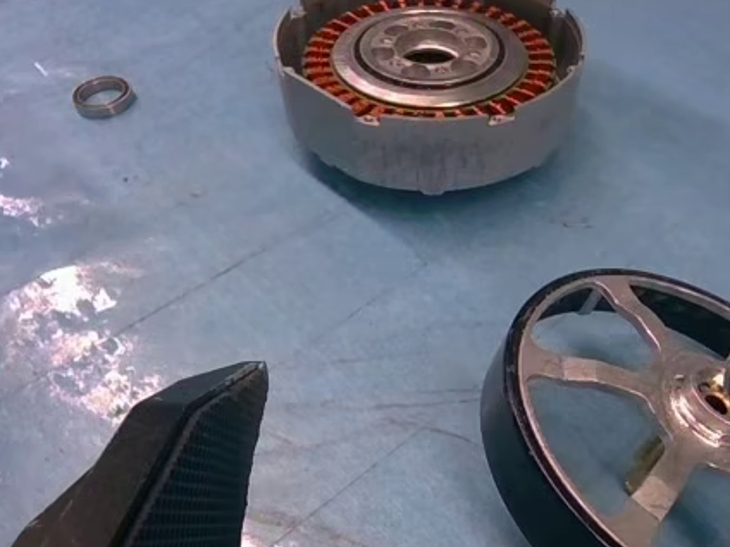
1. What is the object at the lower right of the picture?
It is a round metal part with spokes and a dark rim, like a wheel.
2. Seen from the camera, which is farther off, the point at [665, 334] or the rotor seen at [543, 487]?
the point at [665, 334]
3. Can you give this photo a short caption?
Motor parts on a blue work surface
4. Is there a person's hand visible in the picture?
No, there isn't.
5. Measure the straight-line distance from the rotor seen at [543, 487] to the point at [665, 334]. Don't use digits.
five centimetres
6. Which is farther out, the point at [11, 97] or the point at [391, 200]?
the point at [11, 97]
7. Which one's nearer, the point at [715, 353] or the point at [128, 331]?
the point at [715, 353]
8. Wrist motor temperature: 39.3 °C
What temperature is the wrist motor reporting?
The wrist motor is reporting 39.3 °C.
